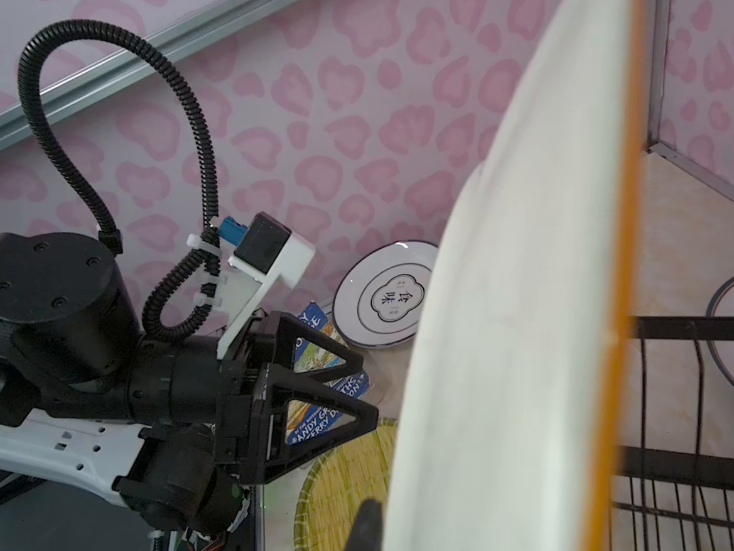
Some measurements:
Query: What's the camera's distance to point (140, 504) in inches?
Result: Somewhere near 16.7 in.
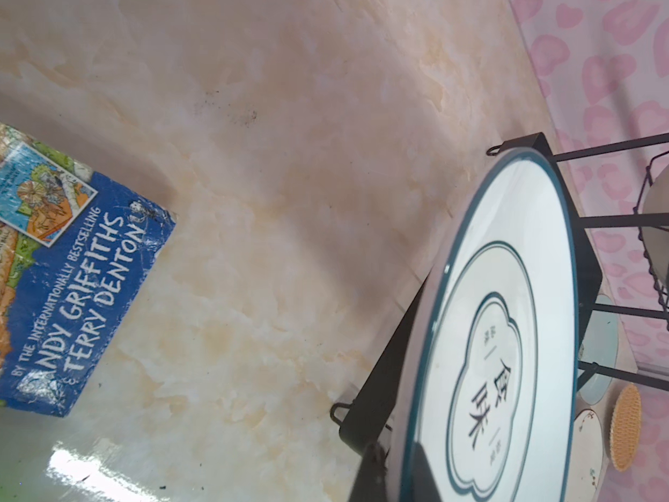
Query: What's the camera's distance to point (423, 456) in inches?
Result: Somewhere near 3.3 in.
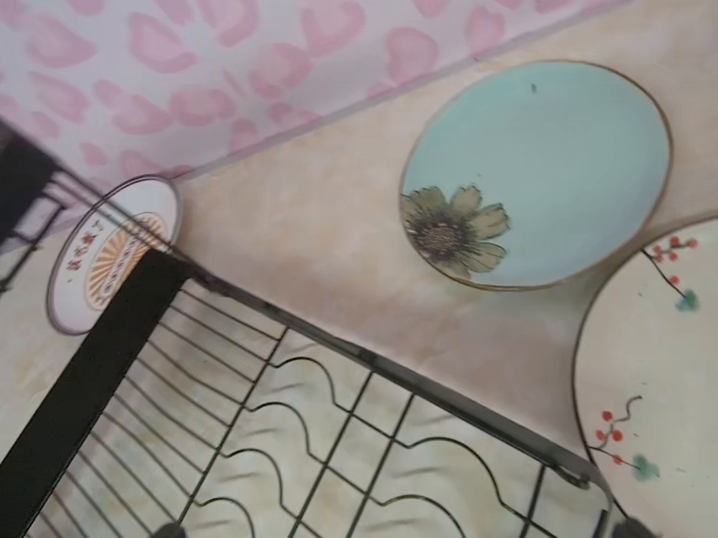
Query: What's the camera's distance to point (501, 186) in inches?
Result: Somewhere near 13.9 in.
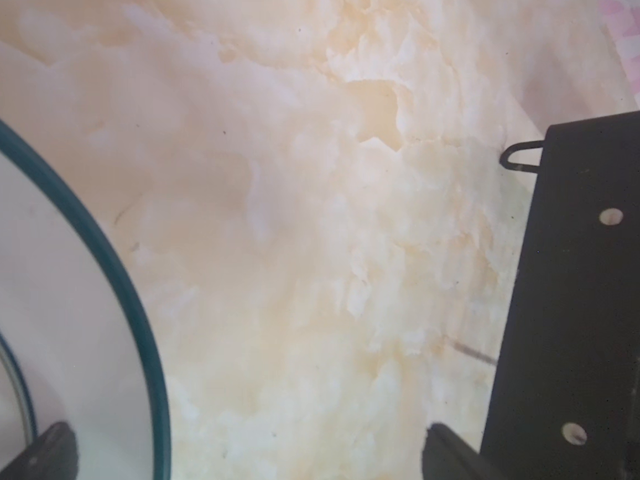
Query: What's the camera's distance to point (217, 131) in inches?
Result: Somewhere near 4.9 in.
